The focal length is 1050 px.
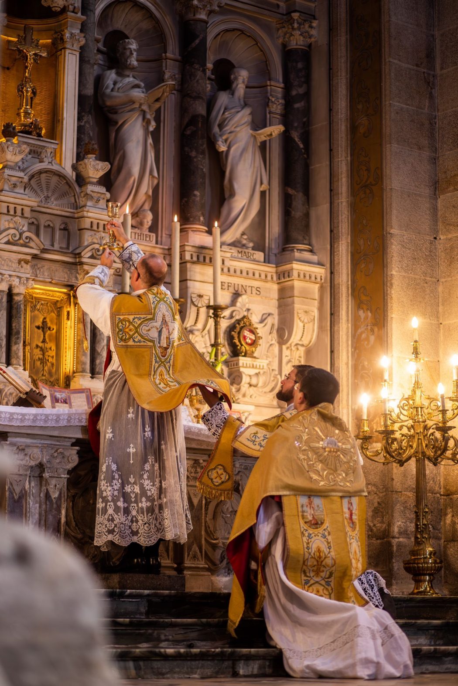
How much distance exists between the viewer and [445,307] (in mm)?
9625

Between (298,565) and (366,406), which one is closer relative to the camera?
(298,565)

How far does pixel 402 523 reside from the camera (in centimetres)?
900

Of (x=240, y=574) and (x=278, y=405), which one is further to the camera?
(x=278, y=405)

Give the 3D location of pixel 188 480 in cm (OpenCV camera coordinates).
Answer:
(-25, 84, 639)

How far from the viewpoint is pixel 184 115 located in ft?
31.5

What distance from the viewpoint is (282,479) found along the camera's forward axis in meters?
4.98

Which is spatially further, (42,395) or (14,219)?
(14,219)

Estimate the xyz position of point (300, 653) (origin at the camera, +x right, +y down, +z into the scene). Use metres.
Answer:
(0.31, 1.36, 4.59)

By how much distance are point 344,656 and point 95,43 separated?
251 inches

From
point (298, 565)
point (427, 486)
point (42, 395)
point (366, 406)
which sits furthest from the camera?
point (427, 486)

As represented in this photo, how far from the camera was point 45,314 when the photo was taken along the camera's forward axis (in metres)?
8.50

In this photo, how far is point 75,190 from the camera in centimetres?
833

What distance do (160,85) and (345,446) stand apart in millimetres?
5027

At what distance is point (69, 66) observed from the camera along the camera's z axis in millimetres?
8719

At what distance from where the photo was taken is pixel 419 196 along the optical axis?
9.68m

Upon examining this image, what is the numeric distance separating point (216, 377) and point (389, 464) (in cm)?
382

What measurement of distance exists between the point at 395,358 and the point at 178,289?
2512mm

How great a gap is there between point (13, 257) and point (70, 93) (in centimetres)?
170

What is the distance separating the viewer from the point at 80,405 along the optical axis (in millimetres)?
6406

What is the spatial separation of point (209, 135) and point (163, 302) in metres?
4.42

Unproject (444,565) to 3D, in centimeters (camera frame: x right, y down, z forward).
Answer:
(188, 194, 912)

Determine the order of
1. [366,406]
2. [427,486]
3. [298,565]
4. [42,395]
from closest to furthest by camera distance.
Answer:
[298,565]
[42,395]
[366,406]
[427,486]
